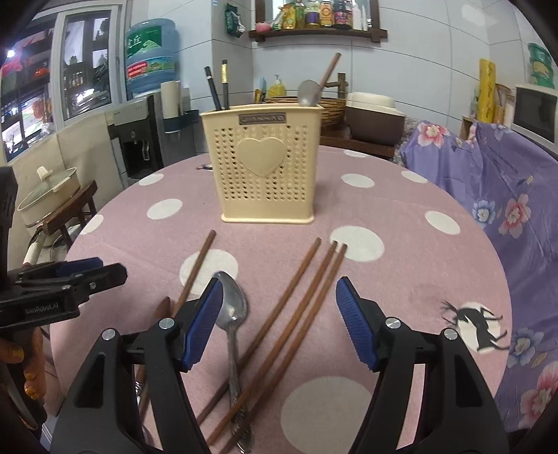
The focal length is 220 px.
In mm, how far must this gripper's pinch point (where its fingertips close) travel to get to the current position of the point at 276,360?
71

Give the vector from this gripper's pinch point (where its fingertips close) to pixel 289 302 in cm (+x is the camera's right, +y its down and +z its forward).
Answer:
(0.8, 3.6, 6.4)

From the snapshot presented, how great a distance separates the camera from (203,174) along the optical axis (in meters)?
0.463

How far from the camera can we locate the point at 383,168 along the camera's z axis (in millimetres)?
480

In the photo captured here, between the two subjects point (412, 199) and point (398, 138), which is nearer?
point (412, 199)

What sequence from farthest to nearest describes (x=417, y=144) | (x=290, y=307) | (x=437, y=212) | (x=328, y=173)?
(x=417, y=144) → (x=328, y=173) → (x=437, y=212) → (x=290, y=307)

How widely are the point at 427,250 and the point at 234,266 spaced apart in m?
0.248

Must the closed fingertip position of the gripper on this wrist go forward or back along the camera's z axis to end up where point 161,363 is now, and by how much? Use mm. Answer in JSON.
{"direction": "back", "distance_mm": 77}

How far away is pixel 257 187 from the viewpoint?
271 mm

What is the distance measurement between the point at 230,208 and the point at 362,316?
24.2cm

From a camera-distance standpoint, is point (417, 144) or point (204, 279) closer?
point (204, 279)

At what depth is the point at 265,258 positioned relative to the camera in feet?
0.794

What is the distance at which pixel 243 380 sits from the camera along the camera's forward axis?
0.427 feet

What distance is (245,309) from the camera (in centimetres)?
17.7

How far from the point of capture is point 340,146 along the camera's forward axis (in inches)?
29.07

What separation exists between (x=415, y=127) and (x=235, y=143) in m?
0.793

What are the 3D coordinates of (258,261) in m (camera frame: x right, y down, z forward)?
(-0.024, 0.040, 0.239)

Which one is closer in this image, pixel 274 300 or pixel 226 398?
pixel 226 398

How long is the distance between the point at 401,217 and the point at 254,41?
4.318 ft

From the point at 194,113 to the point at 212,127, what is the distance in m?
0.803

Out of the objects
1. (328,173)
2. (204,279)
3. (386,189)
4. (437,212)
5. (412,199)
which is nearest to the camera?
(204,279)

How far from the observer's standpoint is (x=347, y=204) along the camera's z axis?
13.27 inches

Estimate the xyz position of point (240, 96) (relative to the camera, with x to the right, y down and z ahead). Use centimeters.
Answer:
(-21.9, -71.8, 103.2)

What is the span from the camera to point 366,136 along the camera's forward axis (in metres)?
0.684

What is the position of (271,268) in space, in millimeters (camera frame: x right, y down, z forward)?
(-9, 47, 229)

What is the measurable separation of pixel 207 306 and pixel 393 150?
2.619ft

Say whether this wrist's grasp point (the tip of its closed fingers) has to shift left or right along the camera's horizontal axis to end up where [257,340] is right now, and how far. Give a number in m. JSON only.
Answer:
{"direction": "left", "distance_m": 0.019}
